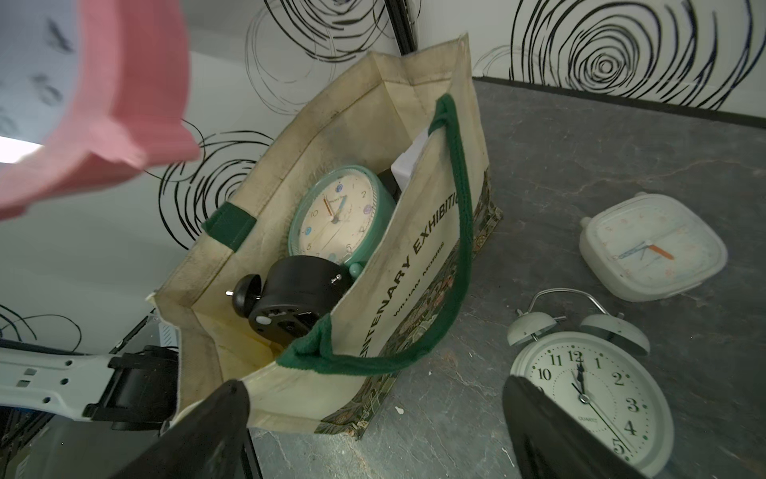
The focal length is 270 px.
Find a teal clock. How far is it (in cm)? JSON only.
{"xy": [340, 211], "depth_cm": 28.8}
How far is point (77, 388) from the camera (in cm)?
30.0
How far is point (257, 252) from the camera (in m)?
0.28
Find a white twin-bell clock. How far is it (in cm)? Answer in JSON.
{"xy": [593, 389], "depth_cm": 23.0}
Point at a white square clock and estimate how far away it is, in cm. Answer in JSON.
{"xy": [650, 249], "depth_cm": 26.6}
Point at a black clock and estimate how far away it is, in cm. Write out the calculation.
Location: (299, 298)
Edge pixels: (251, 328), (323, 259)
Size in the image = √((323 − 251)² + (328 − 259)²) = 100 px
Actual size ≈ 8.4 cm
Distance = focal length × actual size / size in the image = 270 × 8.4 / 100 = 22.7 cm
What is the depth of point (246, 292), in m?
0.23
